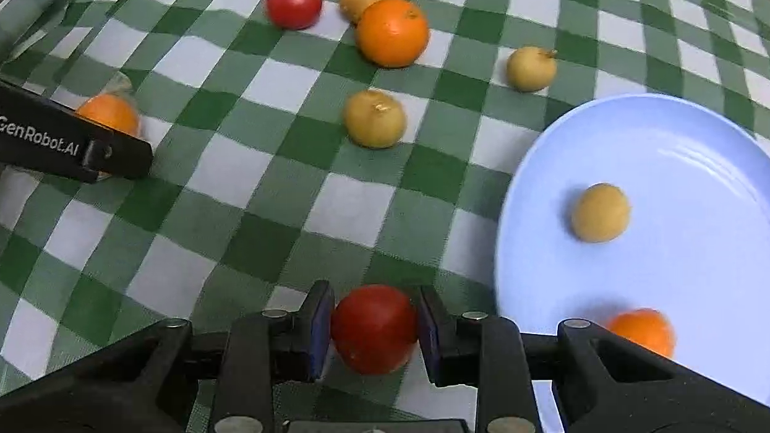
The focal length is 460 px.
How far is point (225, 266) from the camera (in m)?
0.191
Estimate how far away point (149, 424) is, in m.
0.053
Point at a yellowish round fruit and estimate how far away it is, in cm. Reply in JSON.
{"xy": [600, 212], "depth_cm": 18.0}
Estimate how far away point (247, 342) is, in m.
0.083
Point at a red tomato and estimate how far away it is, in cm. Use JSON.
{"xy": [375, 328], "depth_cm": 12.7}
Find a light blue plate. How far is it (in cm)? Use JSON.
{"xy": [751, 155], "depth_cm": 19.5}
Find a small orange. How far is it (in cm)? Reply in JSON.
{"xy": [643, 330], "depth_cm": 14.5}
